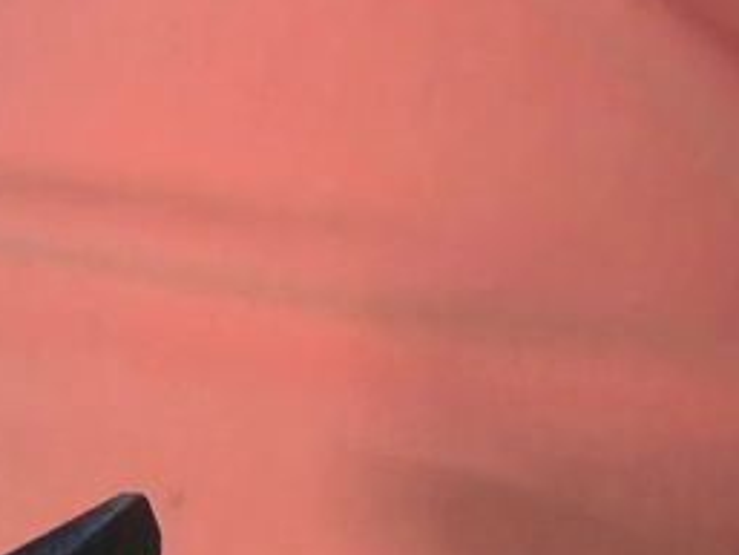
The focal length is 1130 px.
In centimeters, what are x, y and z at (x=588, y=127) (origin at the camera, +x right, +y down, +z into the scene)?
(3.4, -2.3, 17.4)

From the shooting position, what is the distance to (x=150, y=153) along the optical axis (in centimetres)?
23.9

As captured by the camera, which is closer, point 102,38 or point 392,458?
point 392,458

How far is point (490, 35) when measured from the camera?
0.186 meters

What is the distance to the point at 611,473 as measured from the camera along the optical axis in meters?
0.171

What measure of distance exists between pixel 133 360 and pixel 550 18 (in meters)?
0.117

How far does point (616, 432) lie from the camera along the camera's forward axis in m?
0.171

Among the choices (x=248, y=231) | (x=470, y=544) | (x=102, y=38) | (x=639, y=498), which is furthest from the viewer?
(x=102, y=38)

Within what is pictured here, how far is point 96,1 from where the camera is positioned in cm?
25.0

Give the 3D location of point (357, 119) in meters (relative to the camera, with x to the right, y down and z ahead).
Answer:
(-0.002, -0.027, 0.203)

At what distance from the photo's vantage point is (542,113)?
17.9 cm

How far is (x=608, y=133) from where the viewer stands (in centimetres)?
17.2

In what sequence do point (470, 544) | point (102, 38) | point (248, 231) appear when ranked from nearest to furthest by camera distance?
point (470, 544) < point (248, 231) < point (102, 38)

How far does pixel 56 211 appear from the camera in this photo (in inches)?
10.23

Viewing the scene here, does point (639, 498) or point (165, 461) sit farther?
point (165, 461)

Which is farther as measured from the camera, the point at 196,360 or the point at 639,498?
the point at 196,360

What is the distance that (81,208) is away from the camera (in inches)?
9.99

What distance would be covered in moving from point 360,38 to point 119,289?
8.0 cm

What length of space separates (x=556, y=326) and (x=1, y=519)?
6.34 inches

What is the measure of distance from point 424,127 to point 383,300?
0.031m

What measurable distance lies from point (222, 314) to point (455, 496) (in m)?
0.063

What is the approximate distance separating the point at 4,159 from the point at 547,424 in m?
0.154

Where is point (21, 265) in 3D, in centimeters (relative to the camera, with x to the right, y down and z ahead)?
(-7.9, -0.2, 26.8)
